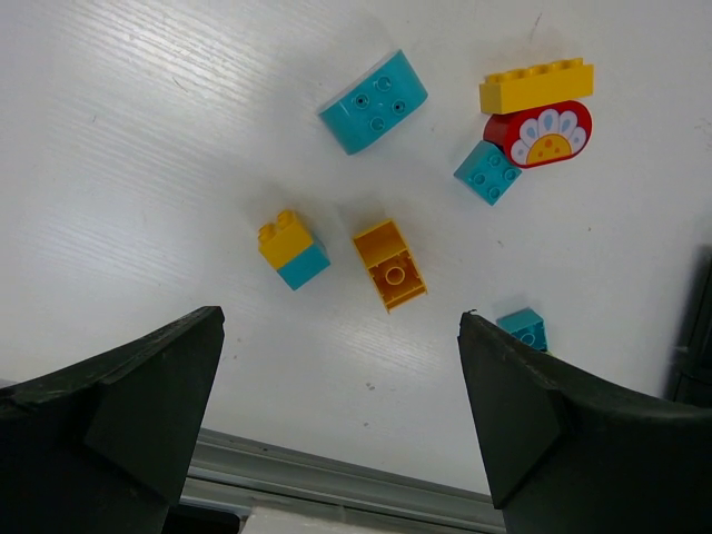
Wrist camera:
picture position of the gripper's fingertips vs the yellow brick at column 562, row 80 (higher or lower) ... Lower
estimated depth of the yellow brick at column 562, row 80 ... 27.6 centimetres
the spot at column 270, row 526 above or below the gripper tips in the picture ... Below
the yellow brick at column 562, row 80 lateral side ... Right
